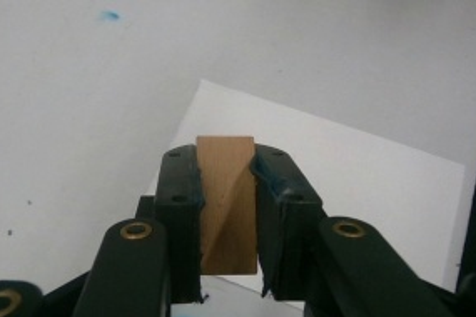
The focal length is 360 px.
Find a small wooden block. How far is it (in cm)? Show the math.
Location: (227, 179)
Endpoints: (225, 136), (229, 275)
Apparent span = √((229 - 225)² + (275 - 136)²) = 139 px
Real span ≈ 4.0 cm
Distance from the camera = focal length · real span / apparent span = 360 · 4.0 / 139 = 10.4 cm
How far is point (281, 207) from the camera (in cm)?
8.4
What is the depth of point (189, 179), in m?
0.094
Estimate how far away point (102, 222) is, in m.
0.186
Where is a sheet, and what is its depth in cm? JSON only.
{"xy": [366, 179], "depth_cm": 18.7}
